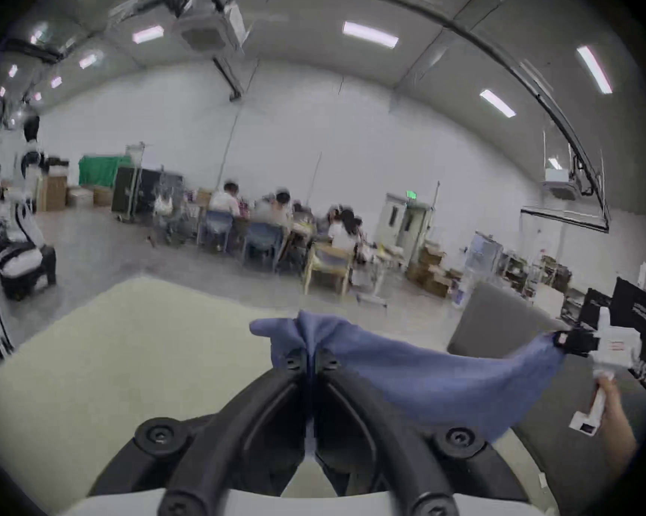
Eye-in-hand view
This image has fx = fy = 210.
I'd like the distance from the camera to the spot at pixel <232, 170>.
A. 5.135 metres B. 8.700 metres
A.
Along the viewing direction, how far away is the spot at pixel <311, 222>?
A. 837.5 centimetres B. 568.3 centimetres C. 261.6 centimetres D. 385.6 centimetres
D.
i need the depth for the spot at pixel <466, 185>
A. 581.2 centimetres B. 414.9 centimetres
A.
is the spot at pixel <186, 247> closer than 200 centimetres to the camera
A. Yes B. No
B.
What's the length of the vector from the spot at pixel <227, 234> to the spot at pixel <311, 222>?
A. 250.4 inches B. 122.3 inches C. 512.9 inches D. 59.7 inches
D.
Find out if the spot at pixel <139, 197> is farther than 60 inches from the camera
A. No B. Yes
B.
